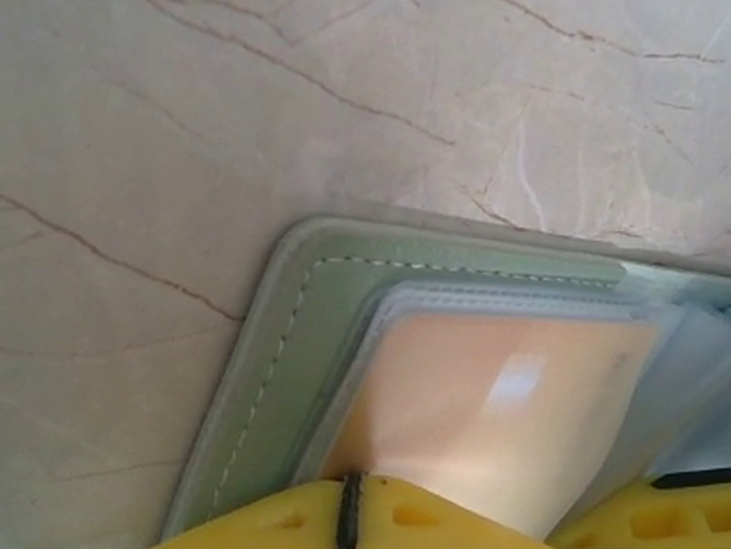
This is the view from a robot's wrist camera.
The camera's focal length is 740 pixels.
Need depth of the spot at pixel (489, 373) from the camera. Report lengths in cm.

10.1 centimetres

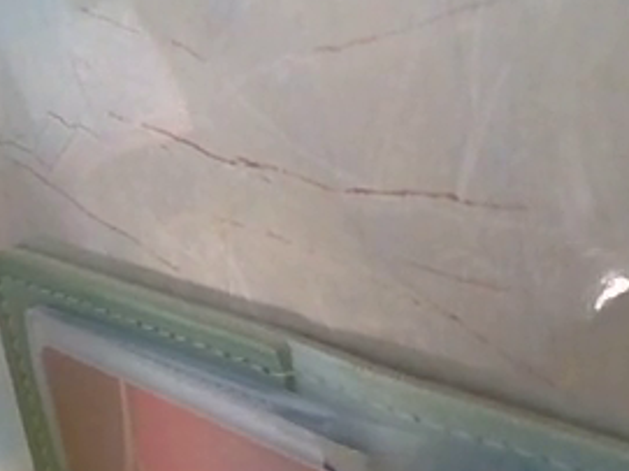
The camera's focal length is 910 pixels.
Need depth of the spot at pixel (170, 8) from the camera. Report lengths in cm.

8.7 centimetres

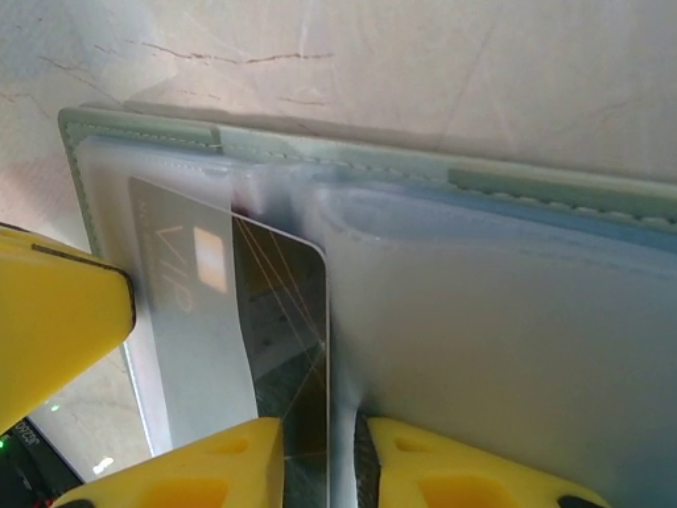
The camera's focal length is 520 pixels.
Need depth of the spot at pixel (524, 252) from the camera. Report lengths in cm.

6.1 centimetres

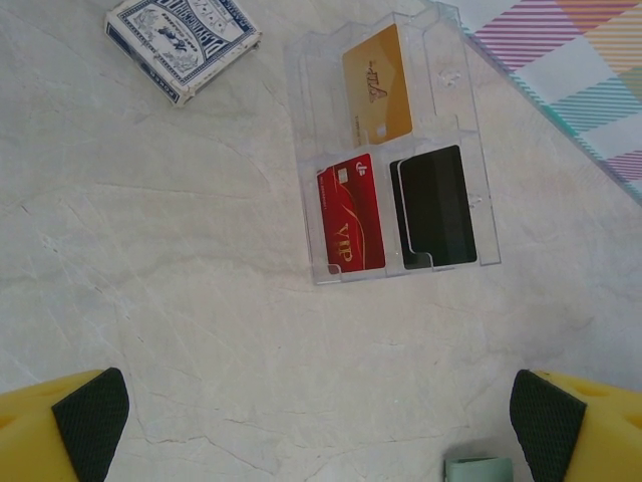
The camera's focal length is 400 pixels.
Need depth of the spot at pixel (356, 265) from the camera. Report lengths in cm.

30.3 centimetres

